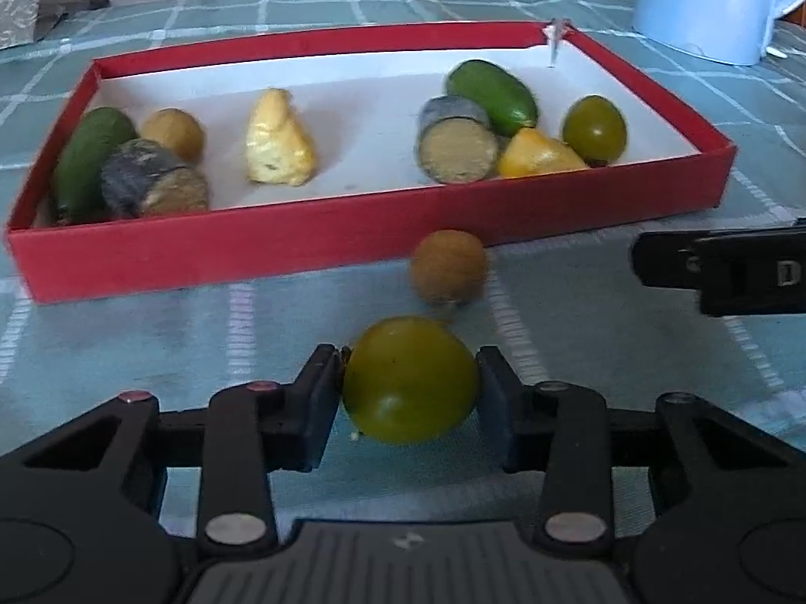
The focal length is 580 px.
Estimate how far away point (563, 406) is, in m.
0.094
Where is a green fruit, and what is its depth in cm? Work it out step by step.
Position in the image: (411, 380)
Edge pixels: (410, 316), (410, 443)
Apparent size = 443 - 316 = 127 px
True size ≈ 3.1 cm
Distance from the camera = focal length × true size / apparent size = 580 × 3.1 / 127 = 14.2 cm
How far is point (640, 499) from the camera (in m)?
0.135
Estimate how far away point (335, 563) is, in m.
0.055
